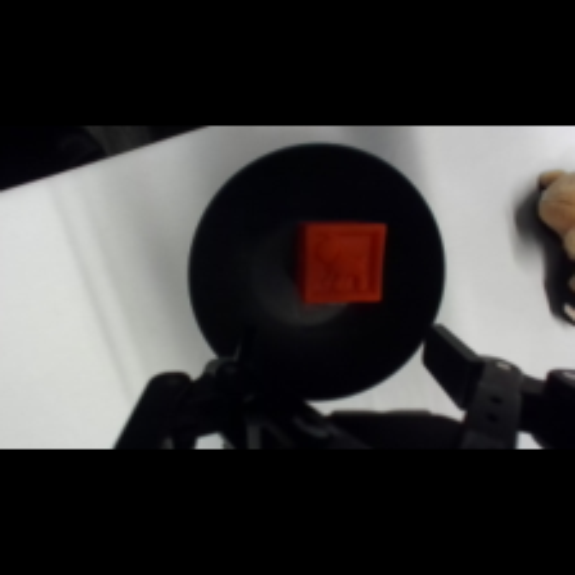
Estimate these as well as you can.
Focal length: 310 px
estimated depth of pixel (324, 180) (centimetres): 23
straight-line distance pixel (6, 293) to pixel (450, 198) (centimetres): 38
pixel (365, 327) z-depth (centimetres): 25
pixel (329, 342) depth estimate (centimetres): 26
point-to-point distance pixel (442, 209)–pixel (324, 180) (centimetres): 12
